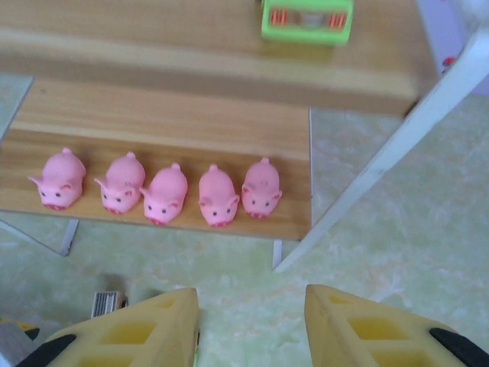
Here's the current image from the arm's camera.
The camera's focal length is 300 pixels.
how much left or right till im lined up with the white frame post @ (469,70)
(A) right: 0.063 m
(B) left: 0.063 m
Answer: (A) right: 0.063 m
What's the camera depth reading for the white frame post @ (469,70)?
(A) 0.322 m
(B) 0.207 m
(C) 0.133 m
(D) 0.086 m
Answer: (D) 0.086 m
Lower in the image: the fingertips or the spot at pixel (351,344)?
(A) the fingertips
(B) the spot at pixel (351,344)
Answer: (B) the spot at pixel (351,344)
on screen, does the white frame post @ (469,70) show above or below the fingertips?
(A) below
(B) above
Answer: (B) above
